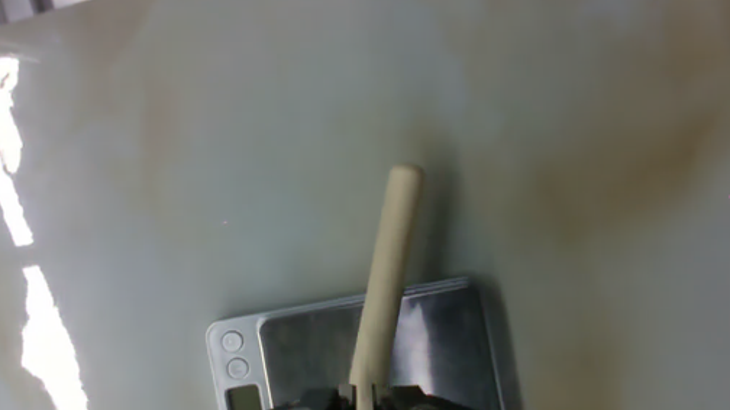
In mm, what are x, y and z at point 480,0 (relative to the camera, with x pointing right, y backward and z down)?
(51, -291, -90)

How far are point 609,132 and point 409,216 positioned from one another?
10.0 centimetres

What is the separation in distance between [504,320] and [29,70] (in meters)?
0.243

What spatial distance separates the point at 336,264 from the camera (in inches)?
11.76

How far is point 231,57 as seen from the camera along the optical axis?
29.6 centimetres

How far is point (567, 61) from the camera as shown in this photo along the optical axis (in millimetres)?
291

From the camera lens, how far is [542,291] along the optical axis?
29.6 cm

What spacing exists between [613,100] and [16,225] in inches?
10.86

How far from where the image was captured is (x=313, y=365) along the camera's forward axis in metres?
0.286

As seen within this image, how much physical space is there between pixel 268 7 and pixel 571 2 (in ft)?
0.440

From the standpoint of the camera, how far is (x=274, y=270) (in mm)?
300

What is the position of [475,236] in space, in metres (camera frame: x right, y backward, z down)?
(0.050, -0.296, 0.014)

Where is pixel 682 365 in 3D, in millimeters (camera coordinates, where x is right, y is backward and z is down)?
(144, -295, 73)

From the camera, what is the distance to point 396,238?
0.881 ft

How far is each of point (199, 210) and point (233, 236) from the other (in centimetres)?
2.0

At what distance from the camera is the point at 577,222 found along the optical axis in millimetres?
294

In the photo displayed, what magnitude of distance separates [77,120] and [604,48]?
23.8 cm

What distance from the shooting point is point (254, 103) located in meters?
0.297
